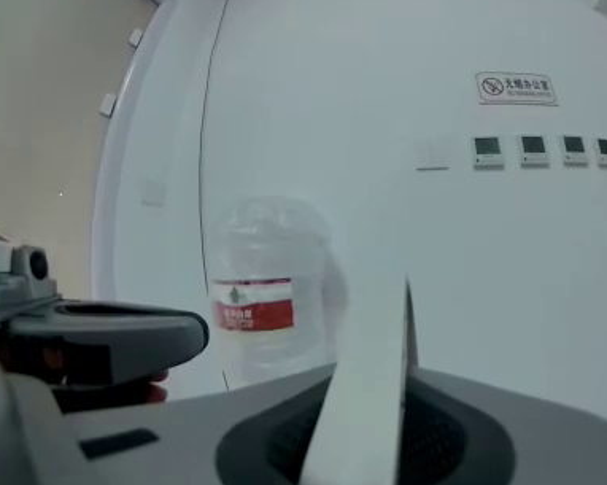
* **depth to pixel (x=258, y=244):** 18.3 in
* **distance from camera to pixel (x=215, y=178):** 34.5 in
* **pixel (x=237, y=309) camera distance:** 18.5 in
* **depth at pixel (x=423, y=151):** 22.1 in
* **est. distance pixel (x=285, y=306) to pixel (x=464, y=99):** 28.2 in
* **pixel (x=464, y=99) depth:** 20.1 in
